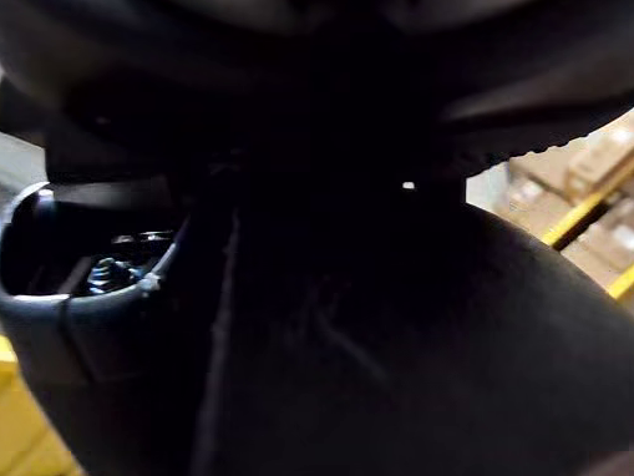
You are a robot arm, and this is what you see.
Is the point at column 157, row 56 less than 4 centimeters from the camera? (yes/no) no
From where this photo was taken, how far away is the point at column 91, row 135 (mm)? about 64 millimeters
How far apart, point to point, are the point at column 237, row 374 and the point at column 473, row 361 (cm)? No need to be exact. about 4 centimeters
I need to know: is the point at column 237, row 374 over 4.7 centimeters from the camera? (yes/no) yes
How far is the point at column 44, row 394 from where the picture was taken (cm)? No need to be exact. about 6 centimeters
